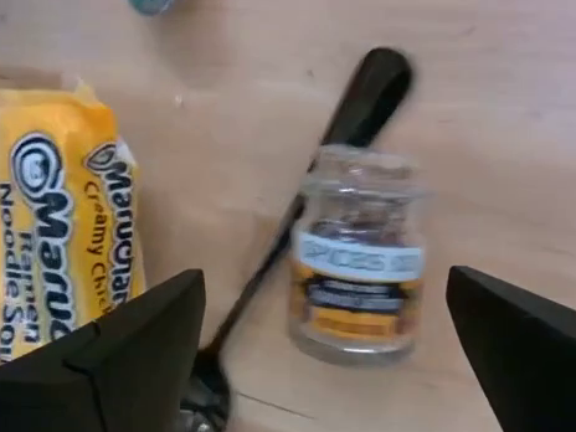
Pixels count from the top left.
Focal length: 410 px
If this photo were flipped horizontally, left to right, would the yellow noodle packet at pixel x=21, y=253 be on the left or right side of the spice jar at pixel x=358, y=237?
right

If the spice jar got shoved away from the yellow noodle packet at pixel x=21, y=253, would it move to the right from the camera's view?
yes

